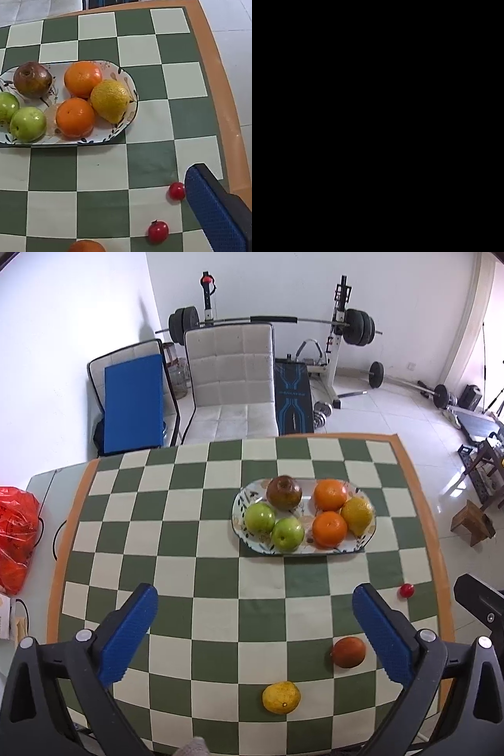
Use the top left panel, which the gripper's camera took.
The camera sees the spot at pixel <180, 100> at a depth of 0.470 meters.
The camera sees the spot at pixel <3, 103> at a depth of 0.405 meters.
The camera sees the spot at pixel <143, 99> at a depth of 0.471 meters.
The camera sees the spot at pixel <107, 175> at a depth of 0.420 meters.
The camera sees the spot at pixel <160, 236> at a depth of 0.366 meters.
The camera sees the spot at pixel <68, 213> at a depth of 0.396 meters.
